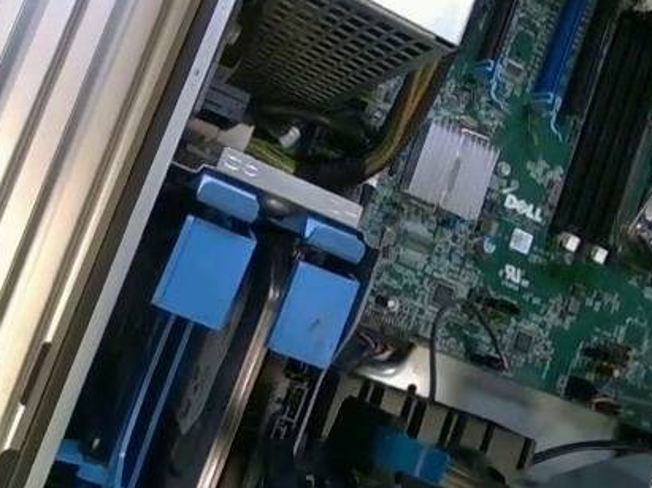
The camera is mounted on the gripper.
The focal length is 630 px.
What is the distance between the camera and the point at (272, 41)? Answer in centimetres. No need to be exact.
22 centimetres

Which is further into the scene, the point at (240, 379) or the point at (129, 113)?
The point at (129, 113)

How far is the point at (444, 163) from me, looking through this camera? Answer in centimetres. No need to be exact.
33 centimetres

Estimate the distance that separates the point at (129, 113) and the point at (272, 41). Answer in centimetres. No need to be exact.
12 centimetres

